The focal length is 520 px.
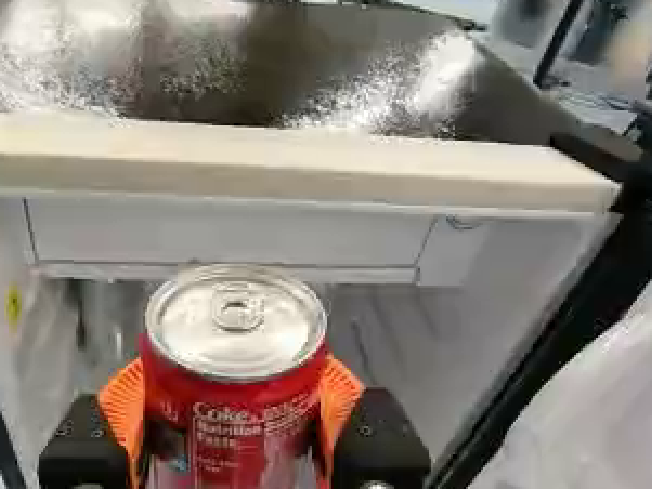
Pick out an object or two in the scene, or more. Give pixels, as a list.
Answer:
- red can [235, 438]

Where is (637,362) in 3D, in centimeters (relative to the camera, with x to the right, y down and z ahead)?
(18.3, 7.2, 34.1)

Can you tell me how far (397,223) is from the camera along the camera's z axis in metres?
0.453

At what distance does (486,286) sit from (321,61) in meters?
0.240

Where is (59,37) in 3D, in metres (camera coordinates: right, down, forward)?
(-0.211, -0.165, 0.393)

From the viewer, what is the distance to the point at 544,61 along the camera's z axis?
2.926m

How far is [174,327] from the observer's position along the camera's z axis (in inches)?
5.26

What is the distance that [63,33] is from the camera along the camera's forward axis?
402 millimetres

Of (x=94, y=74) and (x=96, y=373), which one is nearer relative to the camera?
(x=94, y=74)

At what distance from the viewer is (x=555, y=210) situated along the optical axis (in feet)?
1.188

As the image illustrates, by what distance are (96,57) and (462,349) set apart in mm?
408

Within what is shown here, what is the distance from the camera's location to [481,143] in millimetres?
369

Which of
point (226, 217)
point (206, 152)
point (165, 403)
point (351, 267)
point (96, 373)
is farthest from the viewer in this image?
point (96, 373)

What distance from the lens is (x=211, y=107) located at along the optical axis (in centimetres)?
34.1

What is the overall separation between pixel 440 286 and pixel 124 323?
0.368m

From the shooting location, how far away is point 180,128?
30.7cm

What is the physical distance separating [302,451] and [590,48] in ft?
11.991

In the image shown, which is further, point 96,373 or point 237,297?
point 96,373
